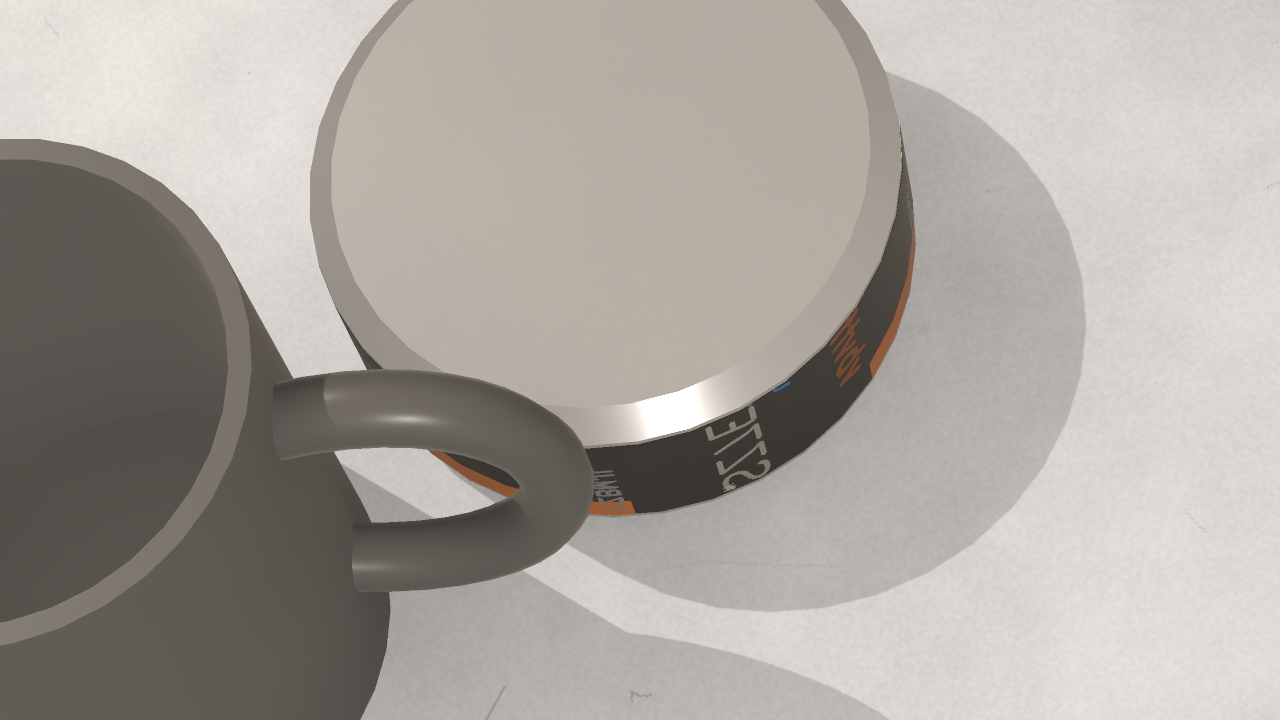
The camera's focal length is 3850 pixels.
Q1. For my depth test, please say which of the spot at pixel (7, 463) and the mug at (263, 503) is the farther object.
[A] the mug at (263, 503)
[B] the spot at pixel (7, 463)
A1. B

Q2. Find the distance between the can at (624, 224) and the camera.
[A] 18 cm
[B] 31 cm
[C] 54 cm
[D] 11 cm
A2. C

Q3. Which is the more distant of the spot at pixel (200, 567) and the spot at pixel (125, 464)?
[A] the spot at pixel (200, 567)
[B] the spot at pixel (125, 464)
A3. B

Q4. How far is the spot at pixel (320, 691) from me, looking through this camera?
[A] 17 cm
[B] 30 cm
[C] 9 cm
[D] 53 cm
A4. D

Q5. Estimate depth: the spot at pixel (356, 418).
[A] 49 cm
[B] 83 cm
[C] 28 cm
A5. A

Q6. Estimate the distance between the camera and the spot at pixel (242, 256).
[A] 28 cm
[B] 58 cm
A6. B

